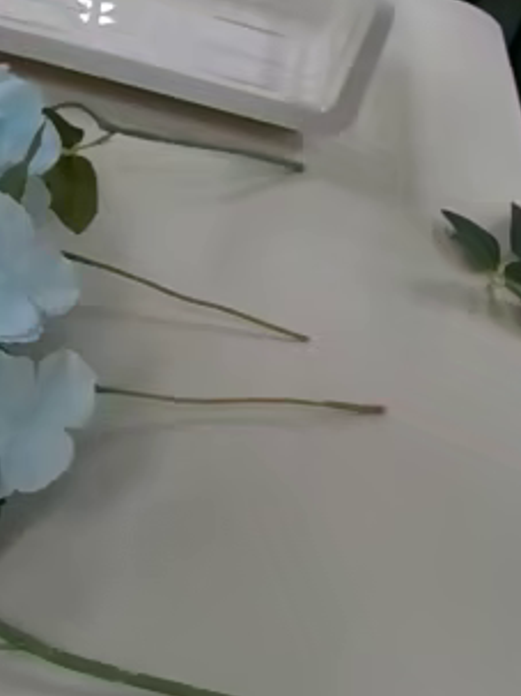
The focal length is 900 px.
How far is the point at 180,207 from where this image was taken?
1.993ft

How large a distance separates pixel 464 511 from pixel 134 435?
17.9 cm

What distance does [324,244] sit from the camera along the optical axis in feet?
2.04

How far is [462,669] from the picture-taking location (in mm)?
412

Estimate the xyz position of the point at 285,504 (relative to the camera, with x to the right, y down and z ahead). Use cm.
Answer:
(1.2, 7.8, 45.2)

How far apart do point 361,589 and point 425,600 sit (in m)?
0.03

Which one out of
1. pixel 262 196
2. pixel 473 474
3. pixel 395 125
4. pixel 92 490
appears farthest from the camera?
pixel 395 125

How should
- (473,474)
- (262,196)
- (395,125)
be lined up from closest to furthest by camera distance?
(473,474) → (262,196) → (395,125)

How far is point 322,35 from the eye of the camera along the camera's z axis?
0.82m

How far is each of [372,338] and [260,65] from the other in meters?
0.32

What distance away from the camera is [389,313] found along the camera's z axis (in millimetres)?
585

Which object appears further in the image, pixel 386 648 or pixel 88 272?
pixel 88 272

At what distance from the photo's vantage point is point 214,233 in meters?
0.60

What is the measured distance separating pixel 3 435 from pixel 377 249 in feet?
1.14

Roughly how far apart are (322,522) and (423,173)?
369 millimetres

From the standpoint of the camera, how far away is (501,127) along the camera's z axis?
821 mm

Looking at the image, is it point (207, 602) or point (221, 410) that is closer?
point (207, 602)

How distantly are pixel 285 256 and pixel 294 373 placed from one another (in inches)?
4.27

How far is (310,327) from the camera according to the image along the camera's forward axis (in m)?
0.56

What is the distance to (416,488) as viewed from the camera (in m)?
0.48

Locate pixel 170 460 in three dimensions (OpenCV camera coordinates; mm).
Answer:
(-45, 57, 451)

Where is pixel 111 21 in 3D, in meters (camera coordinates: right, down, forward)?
(-0.127, -0.278, 0.763)
